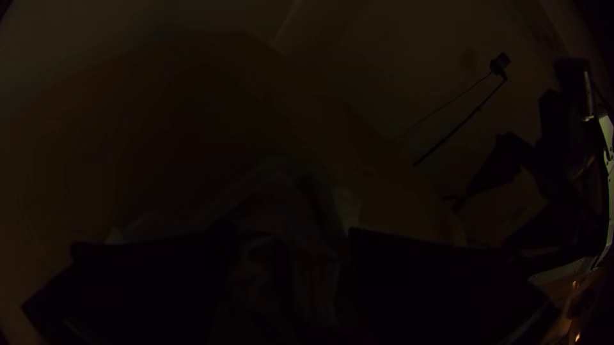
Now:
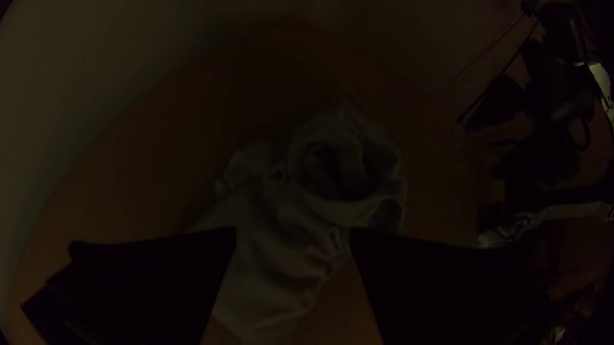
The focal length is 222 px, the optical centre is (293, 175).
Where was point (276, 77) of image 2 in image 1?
[211, 99]
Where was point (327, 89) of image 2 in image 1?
[276, 127]
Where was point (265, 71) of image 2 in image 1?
[198, 88]
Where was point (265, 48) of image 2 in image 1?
[207, 60]
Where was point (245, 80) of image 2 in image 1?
[169, 96]
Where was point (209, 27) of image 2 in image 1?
[148, 19]
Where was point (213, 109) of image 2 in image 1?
[112, 131]
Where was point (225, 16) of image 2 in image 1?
[172, 10]
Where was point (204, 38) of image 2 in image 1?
[139, 31]
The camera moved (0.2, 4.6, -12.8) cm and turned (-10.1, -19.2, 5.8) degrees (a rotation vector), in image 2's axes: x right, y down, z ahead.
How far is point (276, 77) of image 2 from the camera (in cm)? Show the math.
Same point in image 1: (211, 99)
Lens distortion: too large to triangulate
Depth by eye ≈ 42.5 cm
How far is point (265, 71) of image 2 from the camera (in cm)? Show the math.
Same point in image 1: (198, 88)
Lens distortion: too large to triangulate
Depth by eye ≈ 43.0 cm
